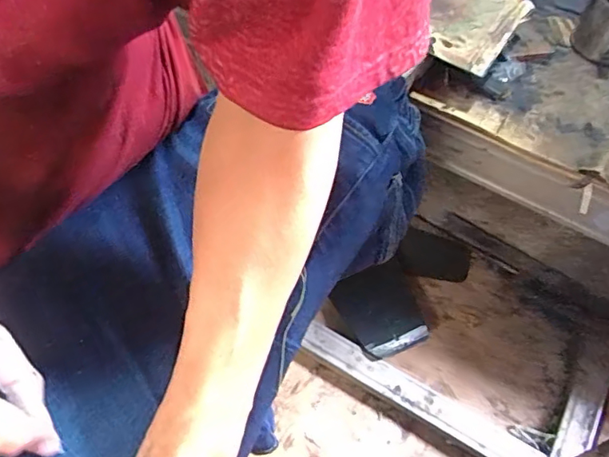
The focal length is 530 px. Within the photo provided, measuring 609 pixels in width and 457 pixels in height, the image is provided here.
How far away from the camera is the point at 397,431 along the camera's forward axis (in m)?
1.163

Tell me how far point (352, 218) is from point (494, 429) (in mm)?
923

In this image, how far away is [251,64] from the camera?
0.948 ft

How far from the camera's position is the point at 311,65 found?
0.261 m

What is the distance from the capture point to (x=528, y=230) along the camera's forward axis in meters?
1.327

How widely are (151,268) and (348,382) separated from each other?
0.890 m

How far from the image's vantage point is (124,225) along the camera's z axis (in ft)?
1.362

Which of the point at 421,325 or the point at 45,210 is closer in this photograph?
the point at 45,210

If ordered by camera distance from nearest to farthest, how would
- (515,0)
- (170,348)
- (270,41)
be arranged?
(270,41) < (170,348) < (515,0)

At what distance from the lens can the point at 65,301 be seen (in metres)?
0.382

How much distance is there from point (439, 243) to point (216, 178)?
45.87 inches

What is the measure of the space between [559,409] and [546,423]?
0.154ft

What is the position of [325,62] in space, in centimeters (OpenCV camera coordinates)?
(1.0, -8.0, 25.6)

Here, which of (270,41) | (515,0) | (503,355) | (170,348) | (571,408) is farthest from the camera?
(503,355)

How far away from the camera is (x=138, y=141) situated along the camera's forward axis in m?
0.428

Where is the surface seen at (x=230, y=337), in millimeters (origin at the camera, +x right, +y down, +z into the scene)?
(-43, 64, 316)

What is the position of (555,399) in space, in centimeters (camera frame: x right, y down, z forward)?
(56.9, 38.6, 119.7)

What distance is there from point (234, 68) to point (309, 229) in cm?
10.0

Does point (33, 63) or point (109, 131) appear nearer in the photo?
point (33, 63)

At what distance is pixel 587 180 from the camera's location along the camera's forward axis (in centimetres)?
51.3

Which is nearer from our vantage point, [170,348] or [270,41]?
[270,41]

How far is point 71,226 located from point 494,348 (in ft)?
3.670

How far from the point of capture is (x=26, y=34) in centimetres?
25.1
